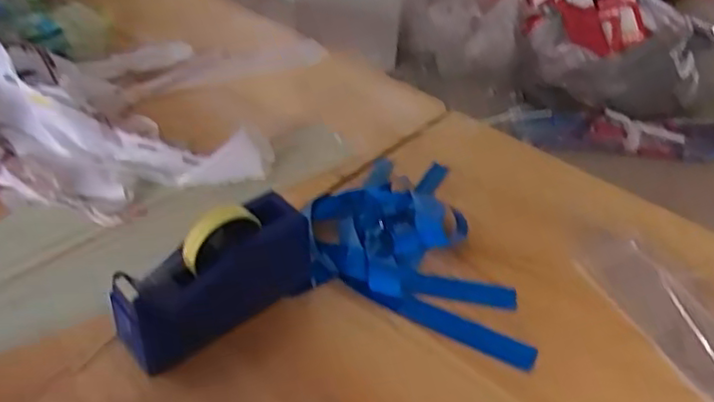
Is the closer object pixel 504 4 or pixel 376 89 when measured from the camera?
pixel 376 89

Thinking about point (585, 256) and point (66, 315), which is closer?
point (66, 315)

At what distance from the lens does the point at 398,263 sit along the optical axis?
0.772 metres

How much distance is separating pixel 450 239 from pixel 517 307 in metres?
0.113

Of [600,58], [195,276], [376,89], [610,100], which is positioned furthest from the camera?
[610,100]

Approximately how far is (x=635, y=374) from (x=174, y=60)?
758 mm

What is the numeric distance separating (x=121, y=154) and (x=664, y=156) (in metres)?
1.430

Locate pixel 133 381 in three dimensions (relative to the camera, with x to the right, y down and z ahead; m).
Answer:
(-0.212, 0.172, 0.633)

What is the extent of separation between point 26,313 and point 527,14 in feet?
5.425

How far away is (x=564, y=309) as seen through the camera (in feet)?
2.365

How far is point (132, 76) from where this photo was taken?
1.008 m

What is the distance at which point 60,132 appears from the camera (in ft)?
2.689

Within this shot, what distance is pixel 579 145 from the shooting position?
5.808ft

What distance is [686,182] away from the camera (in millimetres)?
1743

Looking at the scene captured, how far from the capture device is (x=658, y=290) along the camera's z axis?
756mm

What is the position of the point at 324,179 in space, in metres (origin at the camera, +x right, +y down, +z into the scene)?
(-0.042, -0.028, 0.866)

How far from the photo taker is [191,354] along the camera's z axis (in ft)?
2.175

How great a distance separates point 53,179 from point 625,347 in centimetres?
67.3

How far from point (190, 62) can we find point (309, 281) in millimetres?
456

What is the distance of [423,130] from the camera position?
972mm

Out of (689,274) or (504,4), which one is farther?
(504,4)

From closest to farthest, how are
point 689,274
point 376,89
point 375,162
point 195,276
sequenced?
point 195,276
point 689,274
point 375,162
point 376,89

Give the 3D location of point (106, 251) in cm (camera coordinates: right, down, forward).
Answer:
(-28.1, 5.7, 74.8)
